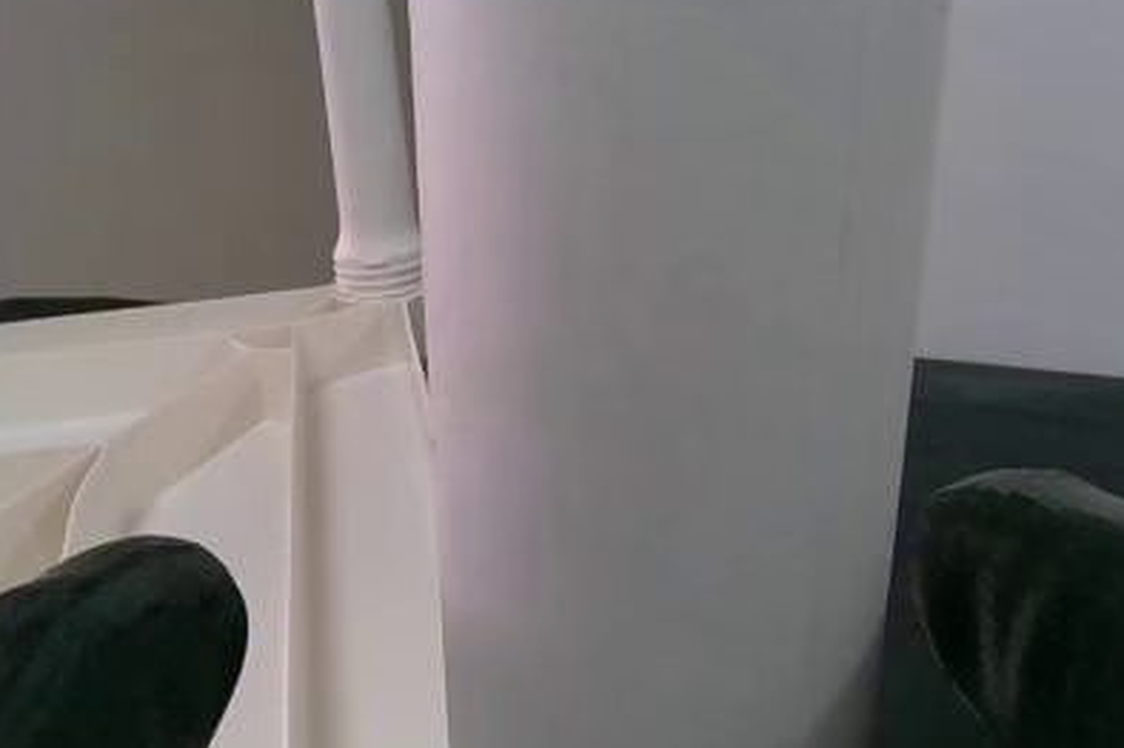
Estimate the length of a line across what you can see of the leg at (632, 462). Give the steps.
Physical size ≈ 3.5 cm
Endpoints: (435, 462), (900, 462)
Size in pixels = 900 - 435 = 465 px
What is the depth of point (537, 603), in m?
0.086
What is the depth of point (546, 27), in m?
0.072
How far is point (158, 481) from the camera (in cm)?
40.0
